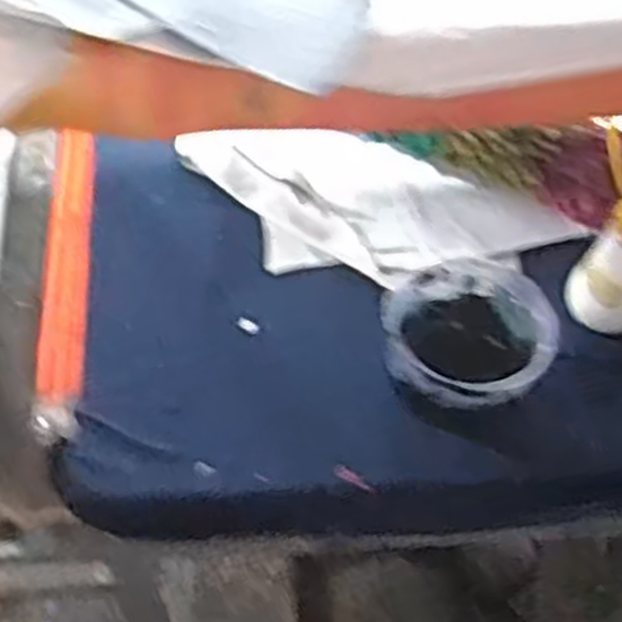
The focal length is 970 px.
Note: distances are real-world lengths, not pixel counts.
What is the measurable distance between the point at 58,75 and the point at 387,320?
42.0 cm

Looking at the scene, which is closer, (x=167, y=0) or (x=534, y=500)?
(x=167, y=0)

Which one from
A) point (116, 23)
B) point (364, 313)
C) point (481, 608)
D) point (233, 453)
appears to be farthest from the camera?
point (481, 608)

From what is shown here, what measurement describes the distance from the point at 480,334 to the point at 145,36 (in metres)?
0.515

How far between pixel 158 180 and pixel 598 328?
1.422 ft

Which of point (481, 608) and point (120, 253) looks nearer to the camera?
point (120, 253)

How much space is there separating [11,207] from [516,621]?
967 millimetres

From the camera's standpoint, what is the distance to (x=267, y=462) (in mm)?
766

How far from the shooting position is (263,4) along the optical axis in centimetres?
40.2

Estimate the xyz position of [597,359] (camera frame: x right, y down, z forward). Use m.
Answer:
(0.257, 0.044, 0.879)

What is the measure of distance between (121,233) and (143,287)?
64mm

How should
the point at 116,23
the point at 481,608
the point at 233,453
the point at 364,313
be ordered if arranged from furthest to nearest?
the point at 481,608, the point at 364,313, the point at 233,453, the point at 116,23

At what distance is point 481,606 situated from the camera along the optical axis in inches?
56.88

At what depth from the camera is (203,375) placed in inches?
32.13

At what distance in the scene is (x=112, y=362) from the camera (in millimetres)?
817

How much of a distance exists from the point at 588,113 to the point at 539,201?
0.490m

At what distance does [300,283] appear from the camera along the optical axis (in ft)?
2.883

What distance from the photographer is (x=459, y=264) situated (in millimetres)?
813

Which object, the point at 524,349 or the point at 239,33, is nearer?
the point at 239,33

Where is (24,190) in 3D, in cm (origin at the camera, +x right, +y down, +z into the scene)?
(-27.3, -11.5, 91.5)

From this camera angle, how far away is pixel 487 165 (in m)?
0.964

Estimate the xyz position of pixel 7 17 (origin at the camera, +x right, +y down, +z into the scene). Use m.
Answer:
(-0.120, -0.116, 0.383)

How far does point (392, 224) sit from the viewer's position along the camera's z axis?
92.7cm
